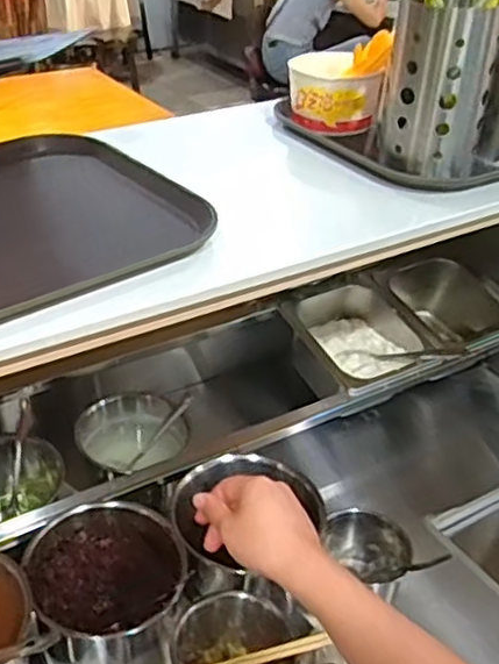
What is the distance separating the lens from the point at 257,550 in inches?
21.49

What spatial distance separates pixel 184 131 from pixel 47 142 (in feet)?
0.806

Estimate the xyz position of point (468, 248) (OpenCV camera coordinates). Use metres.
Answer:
(0.322, -0.126, 1.156)

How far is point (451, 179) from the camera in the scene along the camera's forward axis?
31.36 inches

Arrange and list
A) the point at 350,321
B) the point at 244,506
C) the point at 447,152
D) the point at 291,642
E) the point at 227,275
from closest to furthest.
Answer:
the point at 244,506
the point at 291,642
the point at 447,152
the point at 227,275
the point at 350,321

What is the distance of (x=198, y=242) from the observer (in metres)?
0.661

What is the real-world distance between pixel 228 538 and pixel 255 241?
405 mm

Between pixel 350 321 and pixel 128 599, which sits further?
pixel 350 321

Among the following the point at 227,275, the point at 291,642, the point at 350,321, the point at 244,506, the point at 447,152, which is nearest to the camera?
the point at 244,506

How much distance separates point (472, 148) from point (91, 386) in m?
0.673

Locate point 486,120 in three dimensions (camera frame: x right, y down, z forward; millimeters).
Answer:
(253, -229, 832)

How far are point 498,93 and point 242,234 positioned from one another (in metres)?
0.310

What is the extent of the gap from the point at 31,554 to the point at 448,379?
71.3 centimetres

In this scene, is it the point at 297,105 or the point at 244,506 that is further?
the point at 297,105

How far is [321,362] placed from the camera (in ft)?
3.316

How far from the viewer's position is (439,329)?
1.217 m

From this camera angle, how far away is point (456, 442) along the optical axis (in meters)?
1.241

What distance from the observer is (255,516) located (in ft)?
1.825

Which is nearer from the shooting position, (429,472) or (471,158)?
(471,158)

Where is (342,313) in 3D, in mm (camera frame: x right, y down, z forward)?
(134, -28, 1121)

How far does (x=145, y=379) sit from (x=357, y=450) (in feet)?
1.105

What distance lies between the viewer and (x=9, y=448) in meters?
0.847

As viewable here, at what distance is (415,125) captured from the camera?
77.5cm
